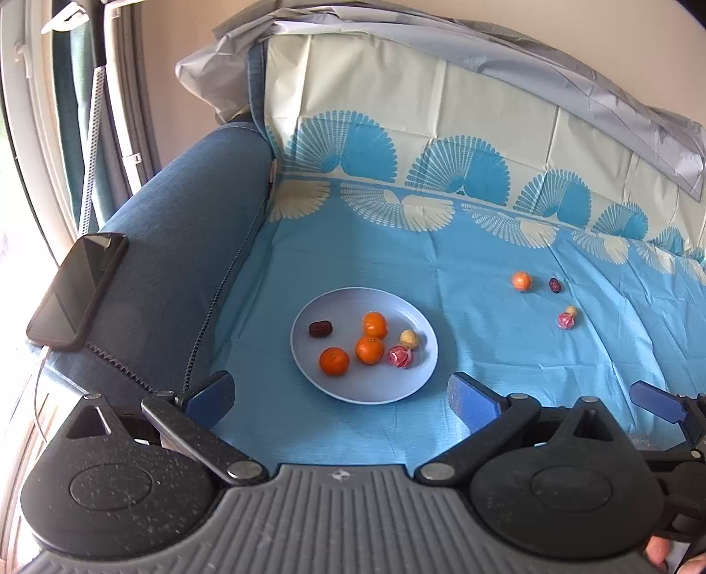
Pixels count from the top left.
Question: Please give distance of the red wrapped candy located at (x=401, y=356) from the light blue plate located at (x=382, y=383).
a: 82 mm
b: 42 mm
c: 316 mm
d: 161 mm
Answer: b

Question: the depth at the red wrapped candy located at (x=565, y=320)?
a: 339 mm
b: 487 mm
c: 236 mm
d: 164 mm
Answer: b

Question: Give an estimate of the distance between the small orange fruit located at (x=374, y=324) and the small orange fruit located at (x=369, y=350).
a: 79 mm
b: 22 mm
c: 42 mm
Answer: c

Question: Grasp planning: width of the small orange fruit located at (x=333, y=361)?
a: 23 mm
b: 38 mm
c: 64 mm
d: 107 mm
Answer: b

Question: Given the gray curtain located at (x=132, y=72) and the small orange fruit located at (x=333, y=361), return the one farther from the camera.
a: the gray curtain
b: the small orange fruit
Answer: a

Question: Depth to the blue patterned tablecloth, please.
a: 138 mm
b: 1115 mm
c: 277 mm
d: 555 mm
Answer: d

